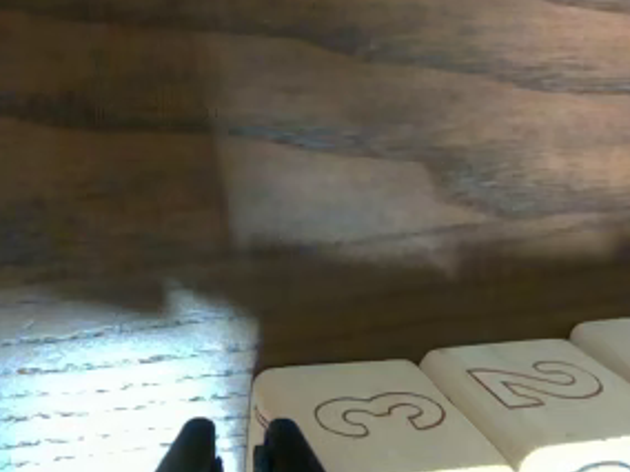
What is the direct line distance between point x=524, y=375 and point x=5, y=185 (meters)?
0.085m.

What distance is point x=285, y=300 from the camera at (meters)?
0.117m.

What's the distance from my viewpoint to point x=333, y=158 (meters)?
0.112m.

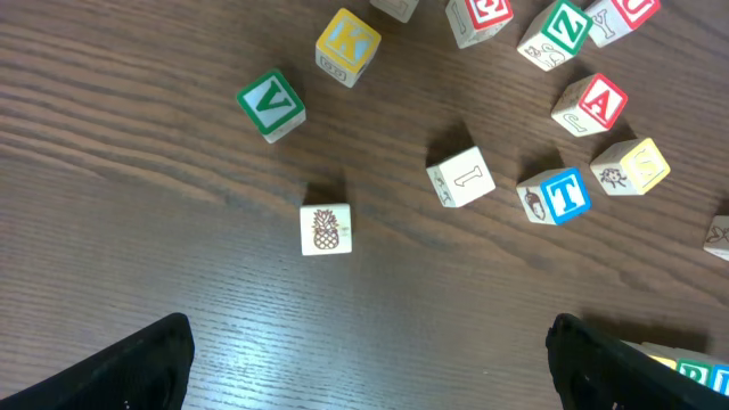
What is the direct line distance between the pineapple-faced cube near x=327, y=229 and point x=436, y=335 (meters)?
0.117m.

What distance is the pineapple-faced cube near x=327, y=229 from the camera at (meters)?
0.224m.

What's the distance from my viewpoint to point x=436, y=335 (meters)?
0.267m.

